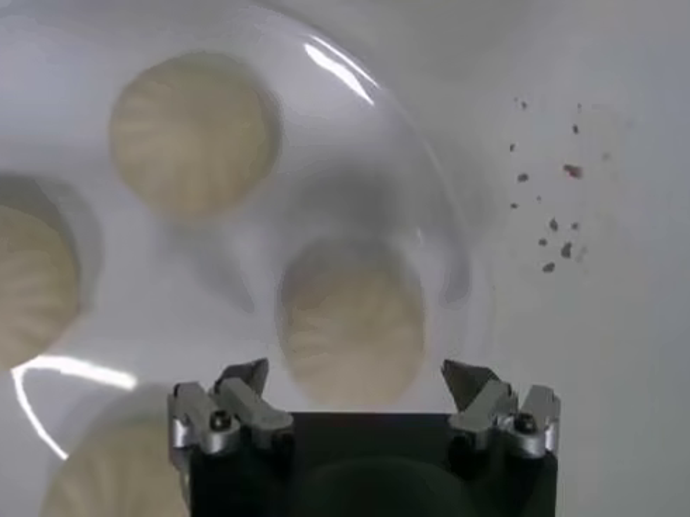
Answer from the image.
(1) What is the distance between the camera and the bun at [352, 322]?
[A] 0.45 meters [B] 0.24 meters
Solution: [B] 0.24 meters
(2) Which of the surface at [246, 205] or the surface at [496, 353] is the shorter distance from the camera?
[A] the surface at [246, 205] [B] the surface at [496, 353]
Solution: [A] the surface at [246, 205]
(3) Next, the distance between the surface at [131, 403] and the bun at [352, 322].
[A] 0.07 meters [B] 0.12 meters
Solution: [B] 0.12 meters
